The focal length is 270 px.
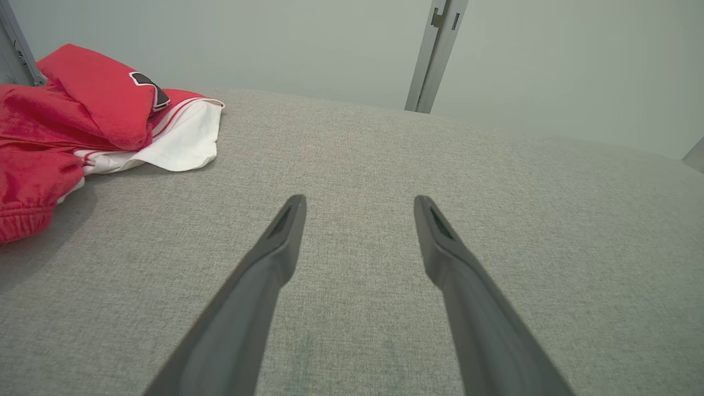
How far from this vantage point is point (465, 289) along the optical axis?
0.222 ft

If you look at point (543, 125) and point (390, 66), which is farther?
point (543, 125)

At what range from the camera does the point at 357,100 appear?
0.72 m

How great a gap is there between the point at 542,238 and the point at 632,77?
834 mm

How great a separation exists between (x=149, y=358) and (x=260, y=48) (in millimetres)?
664

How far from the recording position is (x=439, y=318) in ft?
0.57

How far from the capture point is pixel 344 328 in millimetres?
161

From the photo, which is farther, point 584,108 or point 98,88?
point 584,108

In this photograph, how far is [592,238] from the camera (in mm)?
244

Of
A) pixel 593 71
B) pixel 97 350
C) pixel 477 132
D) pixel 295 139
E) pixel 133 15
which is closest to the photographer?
pixel 97 350

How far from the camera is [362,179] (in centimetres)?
26.2

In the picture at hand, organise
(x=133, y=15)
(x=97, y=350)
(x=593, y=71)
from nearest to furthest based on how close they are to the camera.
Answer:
(x=97, y=350), (x=133, y=15), (x=593, y=71)

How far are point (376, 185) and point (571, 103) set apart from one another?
80.2 centimetres

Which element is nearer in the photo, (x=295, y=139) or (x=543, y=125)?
(x=295, y=139)

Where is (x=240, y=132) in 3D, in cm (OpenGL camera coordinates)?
(-12.6, 6.4, -29.9)

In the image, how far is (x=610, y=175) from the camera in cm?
35.0

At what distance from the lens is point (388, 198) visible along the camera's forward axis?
0.808 feet

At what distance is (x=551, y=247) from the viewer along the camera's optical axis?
22.9 cm

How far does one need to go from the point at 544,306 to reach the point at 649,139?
3.498 feet

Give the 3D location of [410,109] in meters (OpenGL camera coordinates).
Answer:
(0.158, 0.222, -0.741)

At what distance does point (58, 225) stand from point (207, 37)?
1.932ft

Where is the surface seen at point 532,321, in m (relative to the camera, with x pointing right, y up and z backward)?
(0.123, -0.090, -0.179)

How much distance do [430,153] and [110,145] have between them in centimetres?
31.5
